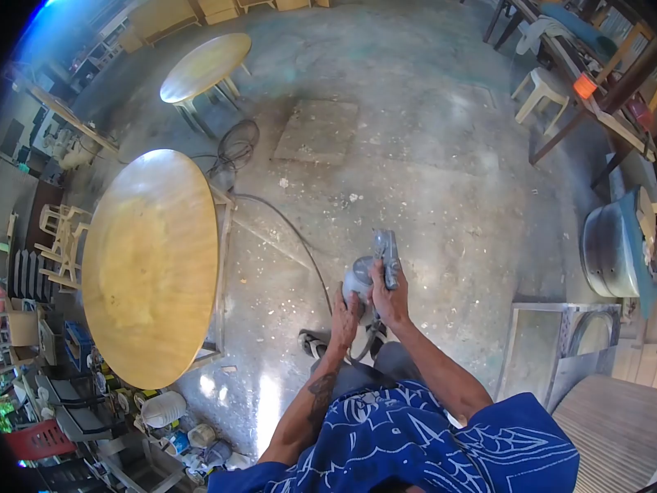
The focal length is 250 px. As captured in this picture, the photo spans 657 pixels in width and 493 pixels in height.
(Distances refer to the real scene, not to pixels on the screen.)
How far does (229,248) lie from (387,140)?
3.715ft

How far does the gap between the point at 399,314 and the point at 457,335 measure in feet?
3.22

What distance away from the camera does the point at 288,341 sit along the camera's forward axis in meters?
1.28

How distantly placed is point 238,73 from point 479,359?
2.68 metres

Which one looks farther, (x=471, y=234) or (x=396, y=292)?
(x=471, y=234)

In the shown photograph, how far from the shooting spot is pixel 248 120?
5.097 ft

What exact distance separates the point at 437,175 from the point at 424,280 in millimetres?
608

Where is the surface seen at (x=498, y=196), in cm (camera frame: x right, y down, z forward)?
(100.4, -30.4, 123.0)

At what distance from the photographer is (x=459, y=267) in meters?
1.23

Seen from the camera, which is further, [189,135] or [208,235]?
[189,135]

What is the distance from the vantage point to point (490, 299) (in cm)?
116.8

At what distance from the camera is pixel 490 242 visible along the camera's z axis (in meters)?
1.22

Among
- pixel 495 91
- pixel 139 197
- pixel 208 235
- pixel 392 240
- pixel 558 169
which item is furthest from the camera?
pixel 495 91

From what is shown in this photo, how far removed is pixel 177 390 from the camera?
1.32 metres

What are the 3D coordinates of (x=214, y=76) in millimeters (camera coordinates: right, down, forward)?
(-728, -1047, 1181)

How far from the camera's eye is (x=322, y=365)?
1.488 feet

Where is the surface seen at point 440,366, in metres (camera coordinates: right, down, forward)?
(0.186, 0.202, 0.357)

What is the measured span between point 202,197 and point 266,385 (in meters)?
1.07

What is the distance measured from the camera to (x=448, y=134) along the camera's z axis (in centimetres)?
134.0

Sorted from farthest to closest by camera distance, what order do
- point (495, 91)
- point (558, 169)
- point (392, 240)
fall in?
point (495, 91) > point (558, 169) > point (392, 240)

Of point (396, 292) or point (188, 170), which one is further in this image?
point (188, 170)

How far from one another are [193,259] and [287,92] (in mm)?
1367

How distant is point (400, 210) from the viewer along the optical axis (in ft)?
4.33
